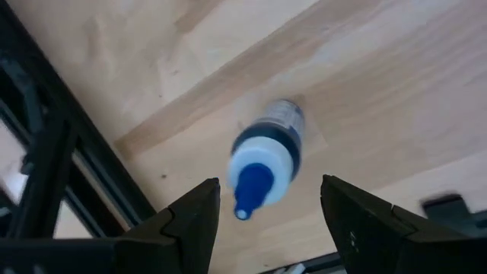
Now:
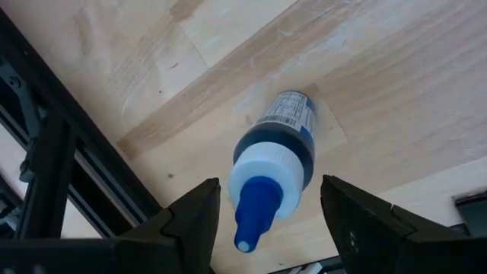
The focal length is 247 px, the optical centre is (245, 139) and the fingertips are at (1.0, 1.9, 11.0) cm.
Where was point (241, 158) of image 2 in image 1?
[239, 149]
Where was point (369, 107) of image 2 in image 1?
[349, 117]
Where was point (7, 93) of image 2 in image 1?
[11, 90]
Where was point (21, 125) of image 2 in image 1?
[22, 122]
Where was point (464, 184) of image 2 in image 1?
[430, 188]
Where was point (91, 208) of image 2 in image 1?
[85, 209]
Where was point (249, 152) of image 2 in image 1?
[246, 144]
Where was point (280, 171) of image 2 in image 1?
[274, 160]
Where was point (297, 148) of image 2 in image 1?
[287, 143]
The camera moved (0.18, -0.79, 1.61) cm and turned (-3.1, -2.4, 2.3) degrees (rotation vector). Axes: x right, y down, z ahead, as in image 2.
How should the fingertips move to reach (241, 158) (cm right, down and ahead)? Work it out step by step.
In image 1: (239, 149)
Lens distortion: small
With the camera's turn undone = (239, 149) rotated by (3.1, 2.4, -2.3) degrees = (249, 136)
Disparity in y = 136 − 158 = -22 px
Pixels from centre = 136 − 139 = -3 px
Depth = (focal length × move down − pixels from centre × move ahead) / disparity = (247 × (-0.79) − (-3) × 1.61) / (-22) = (-195.13 − (-4.83)) / (-22) = -190.3 / (-22) = 8.7 cm
Right of the camera = (x − centre x) × depth / focal length = (241 − 245) × 8.7 / 247 = -0.1 cm
Down from the camera = (y − centre y) × depth / focal length = (158 − 139) × 8.7 / 247 = 0.7 cm
From the fingertips = (right, down, depth) − fingertips = (-0.1, 0.7, 8.7) − (1.0, 1.9, 11.0) = (-1.1, -1.2, -2.3) cm
Between the fingers? no
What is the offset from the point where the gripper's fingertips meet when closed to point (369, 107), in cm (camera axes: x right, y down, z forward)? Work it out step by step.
In image 1: (349, 117)
Lens distortion: small
With the camera's turn undone = (349, 117) rotated by (3.1, 2.4, -2.3) degrees = (361, 98)
Disparity in y = 98 − 107 = -9 px, too small to triangulate
Estimated depth ≈ 15.7 cm
Right of the camera = (x − centre x) × depth / focal length = (369 − 245) × 15.7 / 247 = 7.9 cm
Down from the camera = (y − centre y) × depth / focal length = (107 − 139) × 15.7 / 247 = -2.0 cm
From the fingertips = (right, down, depth) − fingertips = (7.9, -2.0, 15.7) − (1.0, 1.9, 11.0) = (6.9, -3.9, 4.7) cm
Between the fingers? no
